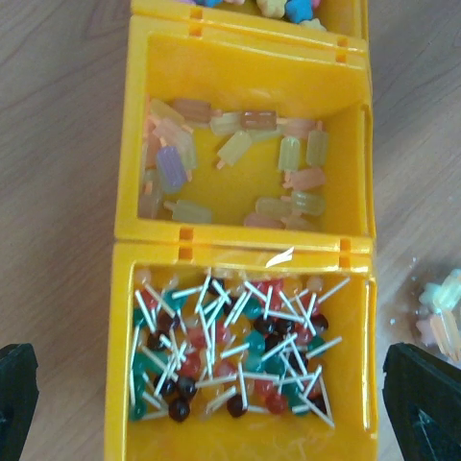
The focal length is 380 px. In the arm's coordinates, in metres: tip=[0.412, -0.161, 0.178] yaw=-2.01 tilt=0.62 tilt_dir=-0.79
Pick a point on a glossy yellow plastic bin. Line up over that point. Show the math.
Glossy yellow plastic bin: pixel (289, 437)
Where the gripper would land: (155, 320)
Offset right in the picture ≈ 0.081 m
Offset up in the picture ≈ -0.070 m
Picture right, in the arm's axes = (cos(yaw), sin(yaw)) = (cos(-2.01), sin(-2.01)) = (-0.425, -0.905)
Picture up, in the arm's axes = (-sin(yaw), cos(yaw)) = (0.905, -0.425)
Move = offset right × picture right + offset up × picture up = 0.081 × (-0.425, -0.905) + (-0.070) × (0.905, -0.425) = (-0.098, -0.044) m
New position = tip + move = (0.412, -0.161) + (-0.098, -0.044) = (0.314, -0.205) m
Length of the move = √((-0.098)² + (-0.044)²) = 0.107 m
Lined up already (within 0.02 m)? 0.107 ≥ 0.02, so no
